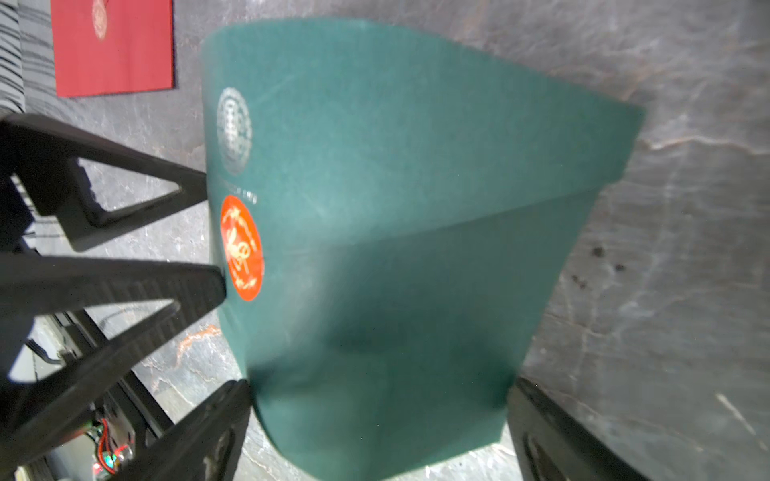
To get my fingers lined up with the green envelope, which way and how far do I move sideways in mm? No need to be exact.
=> 11 mm to the left.
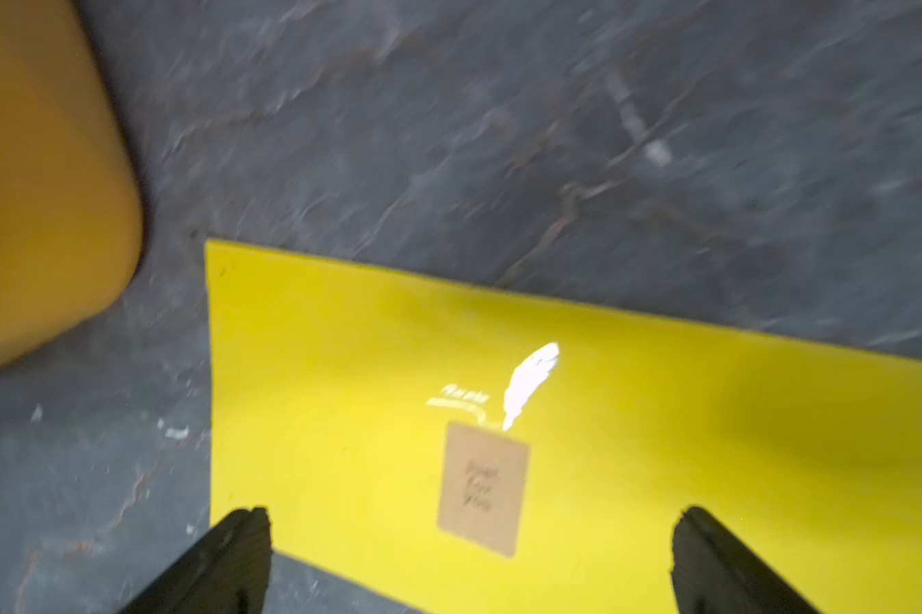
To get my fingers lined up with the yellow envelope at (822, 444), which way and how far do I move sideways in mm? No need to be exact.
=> 83 mm to the right.
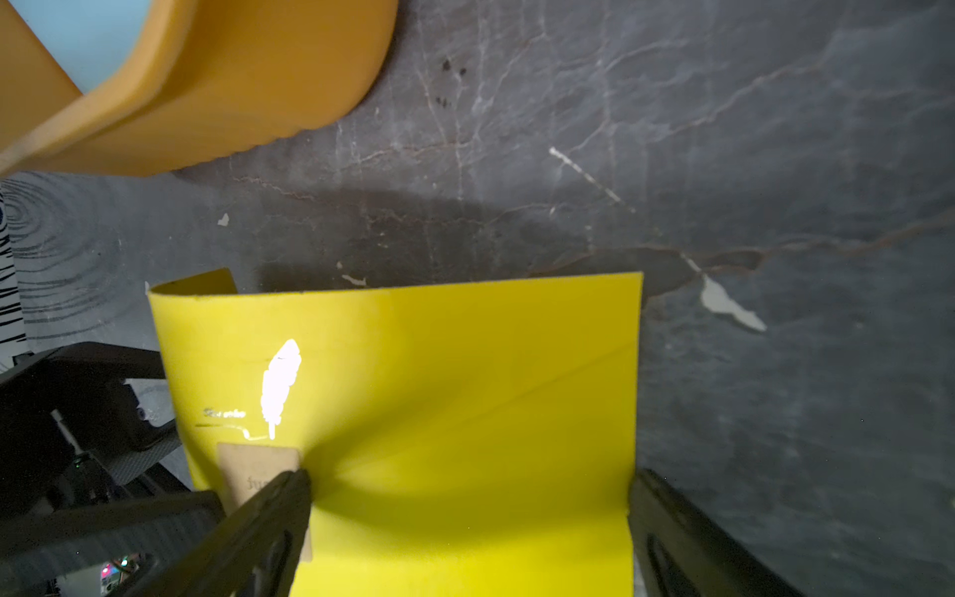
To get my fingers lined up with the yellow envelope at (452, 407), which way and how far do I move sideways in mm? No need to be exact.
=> 5 mm to the left.
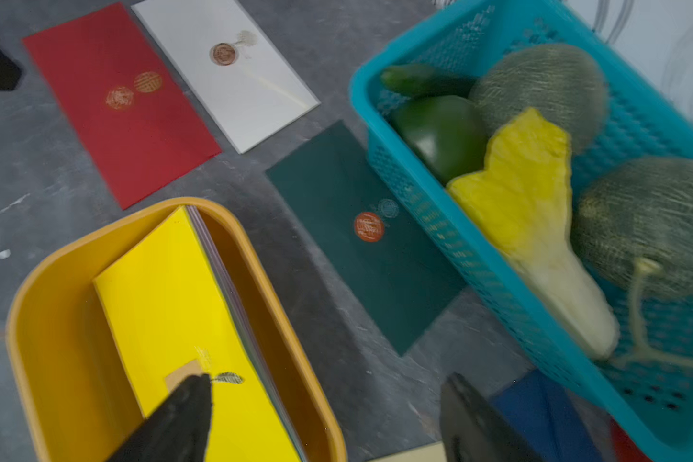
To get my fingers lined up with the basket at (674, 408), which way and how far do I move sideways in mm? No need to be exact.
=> 256 mm to the right.
